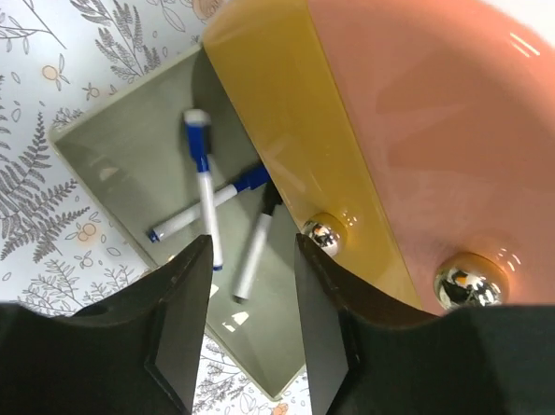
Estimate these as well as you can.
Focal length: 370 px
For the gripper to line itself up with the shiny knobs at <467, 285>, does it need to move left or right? Right
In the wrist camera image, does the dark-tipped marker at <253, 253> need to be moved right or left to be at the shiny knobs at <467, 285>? Right
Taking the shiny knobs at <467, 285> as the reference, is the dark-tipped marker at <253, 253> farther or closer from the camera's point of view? Farther
